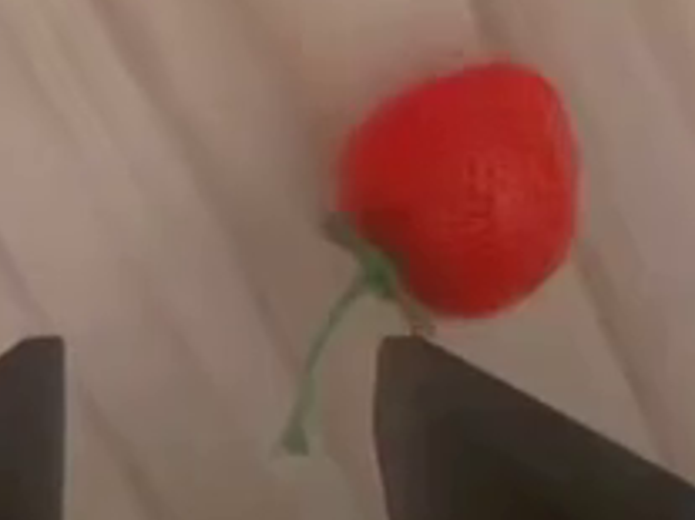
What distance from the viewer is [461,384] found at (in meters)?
0.100

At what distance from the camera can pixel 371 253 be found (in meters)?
0.192

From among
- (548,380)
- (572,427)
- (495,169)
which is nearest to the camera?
(572,427)

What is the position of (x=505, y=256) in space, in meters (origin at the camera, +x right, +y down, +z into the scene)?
(0.023, -0.001, 0.177)

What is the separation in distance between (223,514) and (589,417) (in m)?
0.073

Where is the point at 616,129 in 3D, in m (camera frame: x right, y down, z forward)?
(0.046, -0.023, 0.203)

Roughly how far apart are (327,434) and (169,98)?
74 mm

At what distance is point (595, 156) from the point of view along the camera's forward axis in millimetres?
205

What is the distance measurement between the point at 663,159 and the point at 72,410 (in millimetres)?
118

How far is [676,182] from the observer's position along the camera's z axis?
0.686 feet

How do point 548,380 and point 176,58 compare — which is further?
point 548,380

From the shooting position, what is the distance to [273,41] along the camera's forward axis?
187 millimetres

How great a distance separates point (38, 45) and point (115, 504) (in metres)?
0.093

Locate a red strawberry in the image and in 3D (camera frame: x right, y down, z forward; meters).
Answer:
(461,192), at (0.016, -0.010, 0.173)

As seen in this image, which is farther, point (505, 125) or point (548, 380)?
point (548, 380)

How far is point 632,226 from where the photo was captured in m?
0.211

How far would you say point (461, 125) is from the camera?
0.572 feet

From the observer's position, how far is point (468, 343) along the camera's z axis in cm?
21.6
